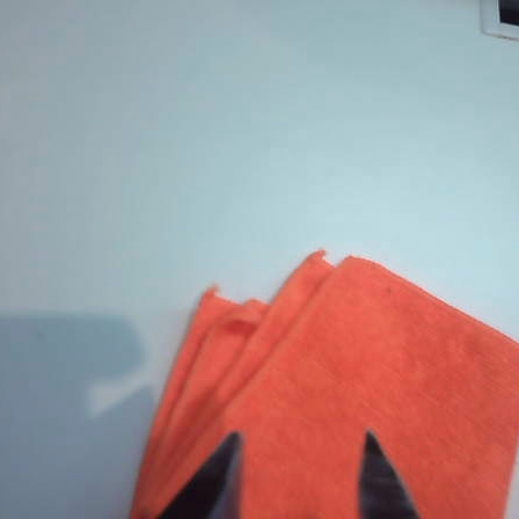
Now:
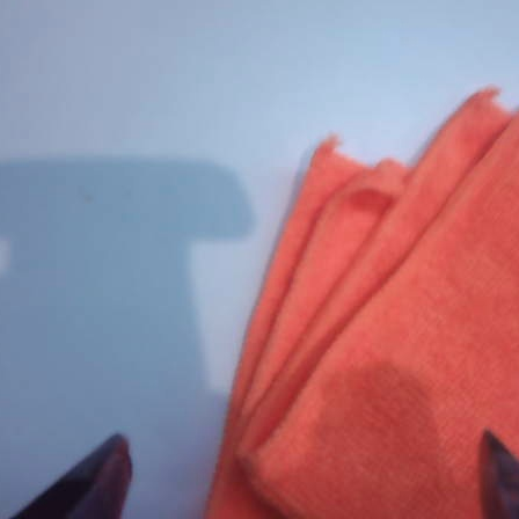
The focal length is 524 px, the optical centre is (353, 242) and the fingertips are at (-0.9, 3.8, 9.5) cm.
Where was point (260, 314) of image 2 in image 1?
[161, 412]
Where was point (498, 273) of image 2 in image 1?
[322, 373]
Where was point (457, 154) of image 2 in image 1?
[297, 294]
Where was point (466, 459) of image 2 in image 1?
[298, 503]
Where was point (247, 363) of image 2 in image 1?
[151, 447]
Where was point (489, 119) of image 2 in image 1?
[319, 271]
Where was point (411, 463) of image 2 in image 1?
[261, 508]
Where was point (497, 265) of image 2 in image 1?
[321, 367]
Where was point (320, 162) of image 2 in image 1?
[206, 303]
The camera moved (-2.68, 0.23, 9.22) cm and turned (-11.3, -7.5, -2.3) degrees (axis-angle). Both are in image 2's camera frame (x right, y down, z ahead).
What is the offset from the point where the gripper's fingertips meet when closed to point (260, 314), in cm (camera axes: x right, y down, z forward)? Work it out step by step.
Match in image 1: (161, 412)
Lens distortion: small, but there's too little parallax to triangulate reliably
Depth ≈ 16.0 cm
Right of the camera = (x - centre x) * depth / focal length = (260 - 353) * 16.0 / 524 = -2.8 cm
Down from the camera = (y - centre y) * depth / focal length = (314 - 242) * 16.0 / 524 = 2.2 cm
From the fingertips = (right, down, depth) - fingertips = (-2.8, 2.2, 16.0) - (-0.9, 3.8, 9.5) = (-1.9, -1.6, 6.5) cm
Would the fingertips close on that exact spot? no
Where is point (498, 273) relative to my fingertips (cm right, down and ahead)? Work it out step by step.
Match in image 1: (322, 373)
Lens distortion: small
Without the rotation = (322, 373) rotated by (11.3, 7.5, 2.3) degrees = (388, 267)
Parallax in x = 388 - 498 = -110 px
Pixels from centre = 388 - 353 = 35 px
Depth = (focal length * move right - pixels from centre * move ahead) / parallax = (524 * (-2.68) - 35 * 9.22) / (-110) = (-1404.32 - 322.7) / (-110) = -1727.02 / (-110) = 15.7 cm
Right of the camera = (x - centre x) * depth / focal length = (498 - 353) * 15.7 / 524 = 4.3 cm
Down from the camera = (y - centre y) * depth / focal length = (273 - 242) * 15.7 / 524 = 0.9 cm
From the fingertips = (right, down, depth) - fingertips = (4.3, 0.9, 15.7) - (-0.9, 3.8, 9.5) = (5.2, -2.9, 6.2) cm
Would the fingertips close on that exact spot? no
